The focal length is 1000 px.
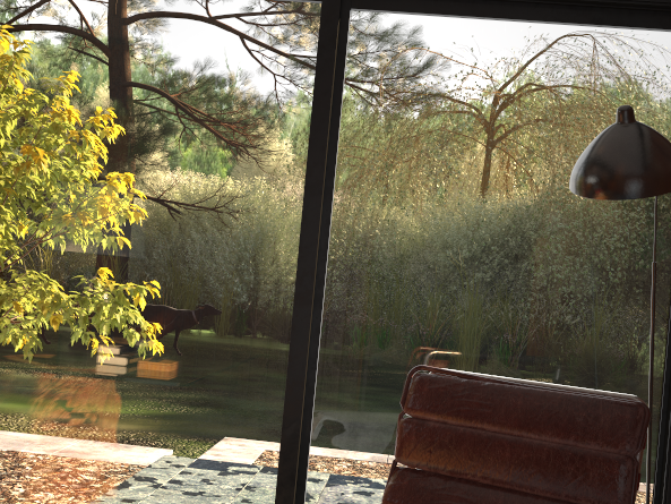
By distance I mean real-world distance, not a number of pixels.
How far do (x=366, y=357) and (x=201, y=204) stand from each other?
0.65 m

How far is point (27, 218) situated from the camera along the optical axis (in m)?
2.95

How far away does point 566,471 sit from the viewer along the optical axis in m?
2.17

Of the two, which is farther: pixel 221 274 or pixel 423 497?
pixel 221 274

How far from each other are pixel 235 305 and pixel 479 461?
3.03ft

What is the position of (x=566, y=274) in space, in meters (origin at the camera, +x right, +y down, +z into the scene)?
(0.66, 0.06, 2.86)

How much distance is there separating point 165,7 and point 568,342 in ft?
4.97

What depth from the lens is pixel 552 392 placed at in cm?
226

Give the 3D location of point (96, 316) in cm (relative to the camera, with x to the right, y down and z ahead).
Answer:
(-70, 19, 292)

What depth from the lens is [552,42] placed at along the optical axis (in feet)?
9.50

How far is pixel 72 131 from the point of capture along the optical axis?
295 cm

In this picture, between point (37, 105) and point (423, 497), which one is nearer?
point (423, 497)

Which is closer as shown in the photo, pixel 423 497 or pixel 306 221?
pixel 423 497

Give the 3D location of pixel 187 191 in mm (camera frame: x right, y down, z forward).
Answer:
(-431, -174, 2916)

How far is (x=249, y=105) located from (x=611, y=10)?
107 cm

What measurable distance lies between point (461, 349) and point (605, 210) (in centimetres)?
57

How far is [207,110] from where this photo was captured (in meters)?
2.92

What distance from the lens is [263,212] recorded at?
9.50 feet

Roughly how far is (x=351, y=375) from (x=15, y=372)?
39.0 inches

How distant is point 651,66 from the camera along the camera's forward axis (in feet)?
9.41

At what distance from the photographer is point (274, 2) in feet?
9.58
